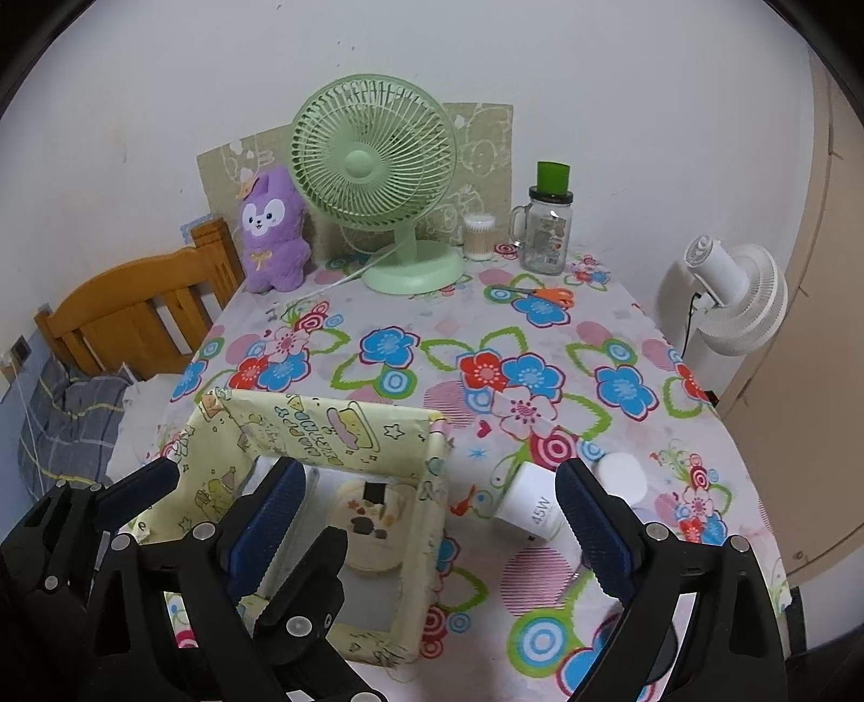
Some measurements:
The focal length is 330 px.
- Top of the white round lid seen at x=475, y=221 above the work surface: 74 mm
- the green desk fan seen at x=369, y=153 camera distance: 311 mm
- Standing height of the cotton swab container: 73 mm
